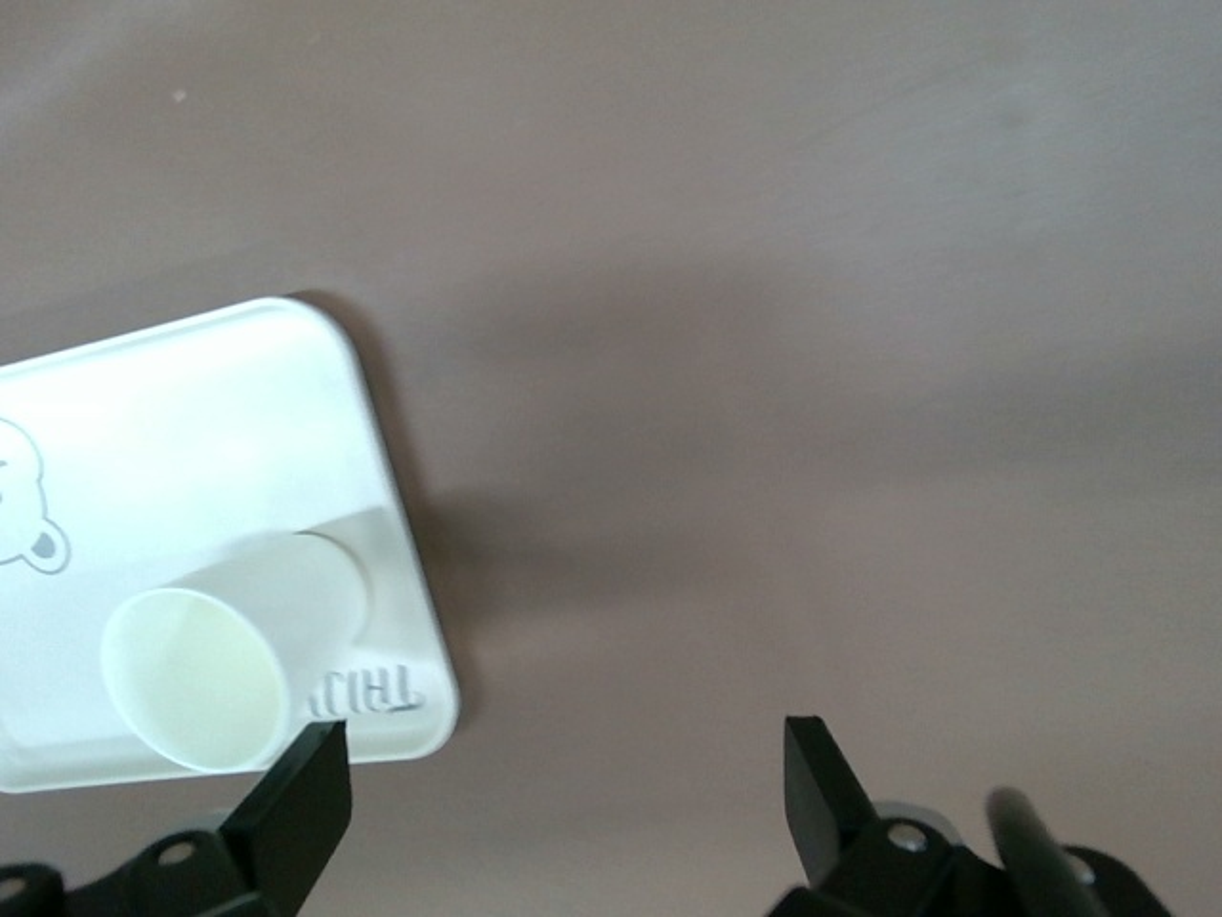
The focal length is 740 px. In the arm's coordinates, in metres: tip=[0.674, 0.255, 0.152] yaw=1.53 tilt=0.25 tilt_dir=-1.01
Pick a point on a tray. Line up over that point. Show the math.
Tray: pixel (176, 444)
Spot straight below the gripper: (662, 511)
Error right in the picture: about -0.223 m
Error up in the picture: about 0.024 m
Picture right, in the arm's axes = (cos(yaw), sin(yaw)) = (cos(1.53), sin(1.53)) = (0.041, 0.999)
Picture up, in the arm's axes = (-sin(yaw), cos(yaw)) = (-0.999, 0.041)
Move = error right * picture right + error up * picture up = -0.223 * (0.041, 0.999) + 0.024 * (-0.999, 0.041) = (-0.033, -0.222) m
Goal = tip + move = (0.674, 0.255) + (-0.033, -0.222) = (0.641, 0.033) m
Distance to move = sqrt((-0.033)^2 + (-0.222)^2) = 0.224 m
Already lined up (within 0.02 m)? 0.224 >= 0.02, so no
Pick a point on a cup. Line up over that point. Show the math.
Cup: pixel (231, 705)
Spot straight below the gripper: (662, 511)
Error right in the picture: about -0.159 m
Error up in the picture: about -0.065 m
Picture right, in the arm's axes = (cos(yaw), sin(yaw)) = (cos(1.53), sin(1.53)) = (0.041, 0.999)
Picture up, in the arm's axes = (-sin(yaw), cos(yaw)) = (-0.999, 0.041)
Move = error right * picture right + error up * picture up = -0.159 * (0.041, 0.999) + (-0.065) * (-0.999, 0.041) = (0.058, -0.162) m
Goal = tip + move = (0.674, 0.255) + (0.058, -0.162) = (0.732, 0.093) m
Distance to move = sqrt(0.058^2 + (-0.162)^2) = 0.172 m
Already lined up (within 0.02 m)? 0.172 >= 0.02, so no
